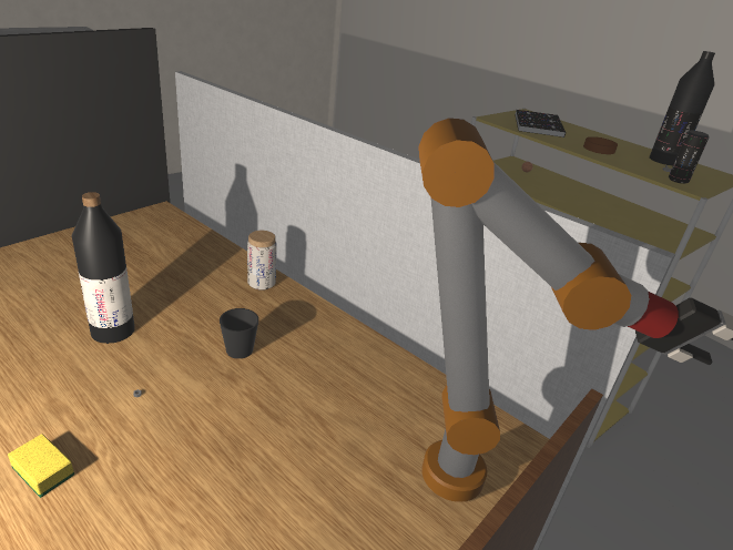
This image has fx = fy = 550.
**Length of the straight line joining the jar at (262,260) and the sponge at (41,465)?**
Roughly 62.1 cm in a straight line.

**Estimate the distance that separates the bottle at (102,273) and the cup at (238,339).**
Best guess: 28.7 cm.

**Depth reading at the cup at (238,339)?**
It's 107.6 cm away.

**When you look at this picture and think about how far things are from the camera, which would you say is nearer, the jar at (262,260) or the sponge at (41,465)?**
The sponge.

**Quick one: depth of the bottle at (102,273)?**
That's 102.0 cm.

**dist the spot at (396,231) to the spot at (64,220)?**
That's roughly 92.9 cm.

**what is distance of the spot at (627,527) to the camera**
Around 169.7 cm.

**is the spot at (428,387) closer than 200 cm to the camera
Reply YES or NO.**
YES

